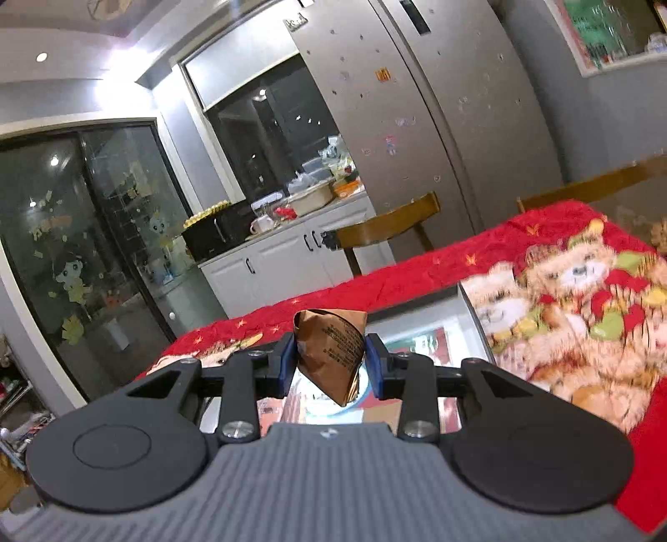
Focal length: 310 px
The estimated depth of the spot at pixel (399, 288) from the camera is 474 mm.
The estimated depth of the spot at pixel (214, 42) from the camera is 1883 mm.
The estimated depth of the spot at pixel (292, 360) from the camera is 116 mm.
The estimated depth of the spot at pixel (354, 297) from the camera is 515 mm.
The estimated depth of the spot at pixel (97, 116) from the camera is 1524 mm.
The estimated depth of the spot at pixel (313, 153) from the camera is 2130 mm.
